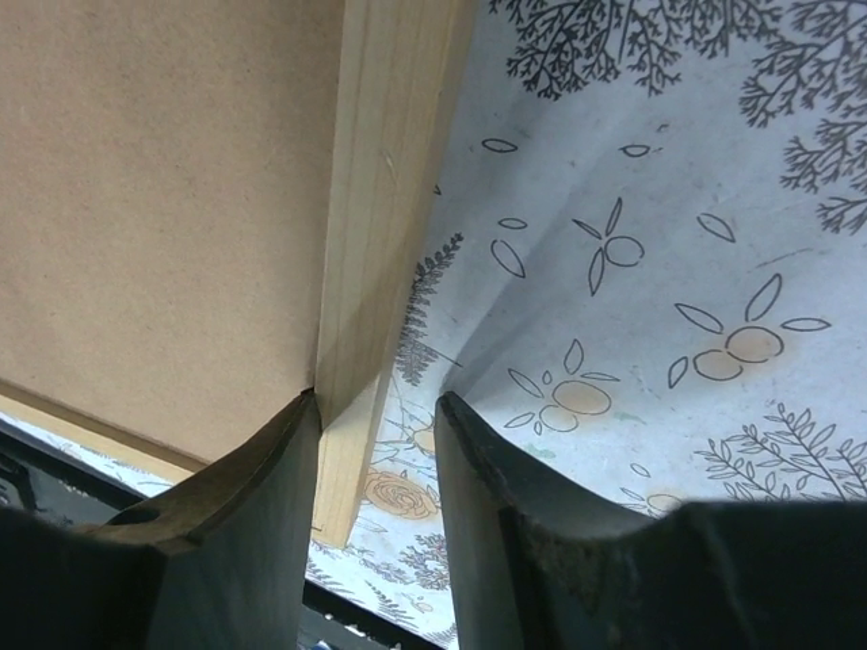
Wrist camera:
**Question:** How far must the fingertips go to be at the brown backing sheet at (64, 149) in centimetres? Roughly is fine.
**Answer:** 9 cm

